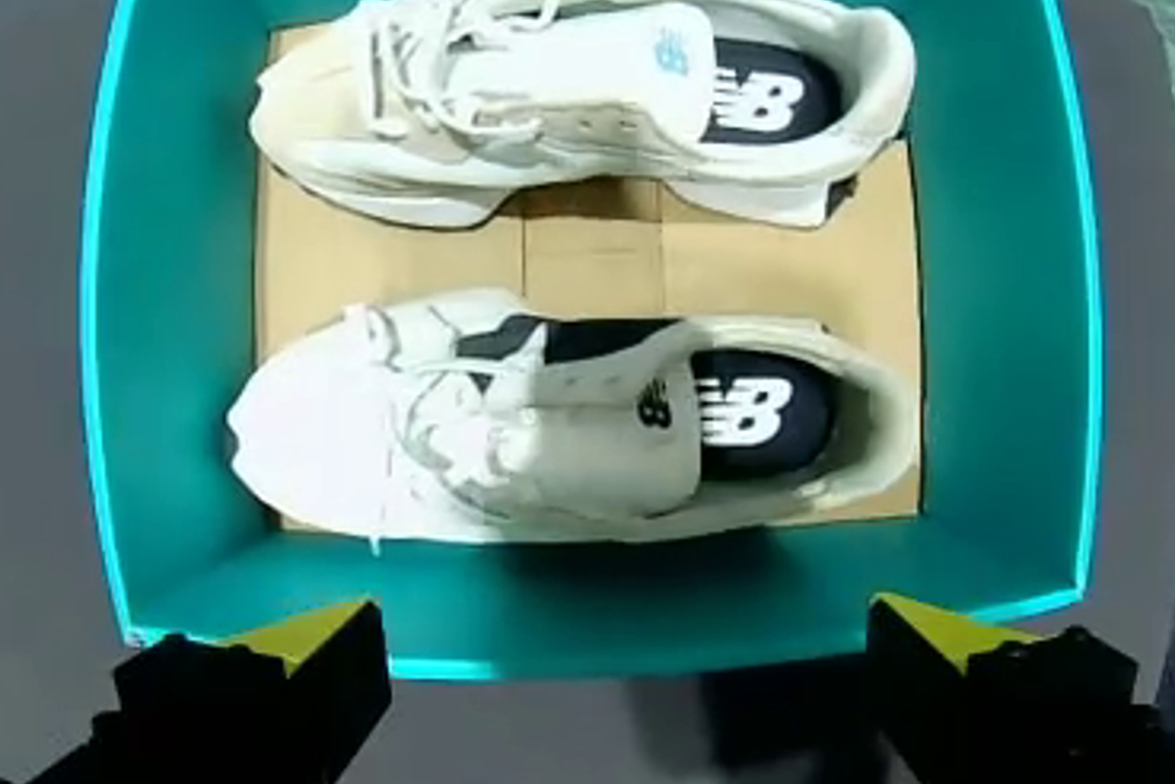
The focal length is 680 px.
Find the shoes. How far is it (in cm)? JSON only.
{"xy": [549, 412], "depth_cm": 23.6}
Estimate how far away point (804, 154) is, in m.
0.243
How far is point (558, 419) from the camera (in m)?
0.237
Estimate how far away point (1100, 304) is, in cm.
21.0
